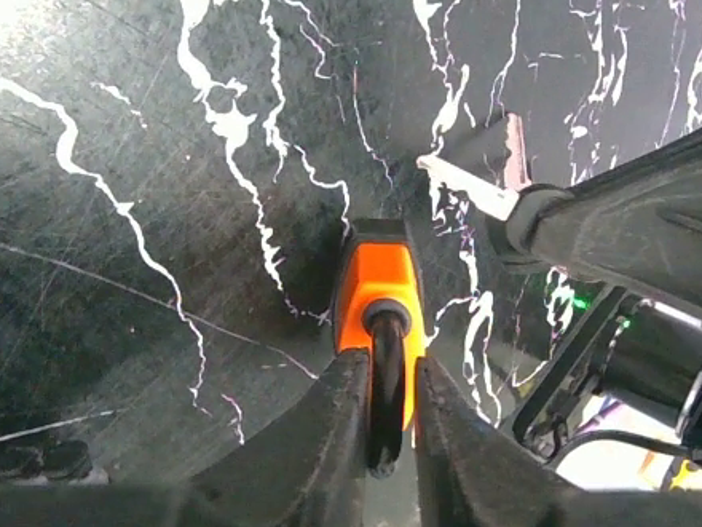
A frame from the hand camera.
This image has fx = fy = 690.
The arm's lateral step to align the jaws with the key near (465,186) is 2.3 centimeters to the right.
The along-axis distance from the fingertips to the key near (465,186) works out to 7.8 centimeters.
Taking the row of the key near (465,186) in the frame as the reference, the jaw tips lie below it.
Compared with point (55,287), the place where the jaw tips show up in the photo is lower.
